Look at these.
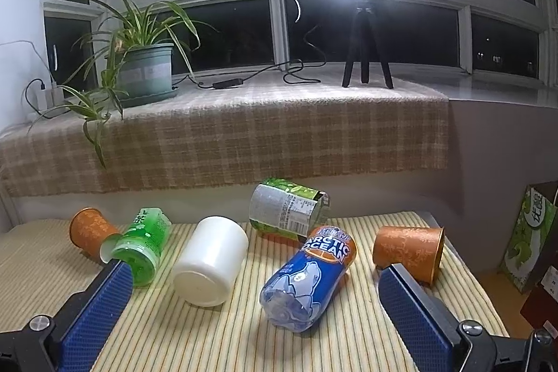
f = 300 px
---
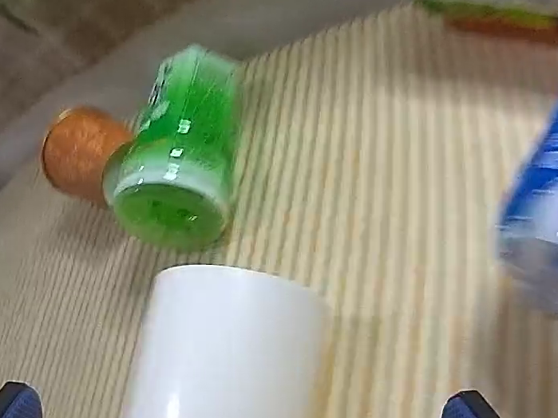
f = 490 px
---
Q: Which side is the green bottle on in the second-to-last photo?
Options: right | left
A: left
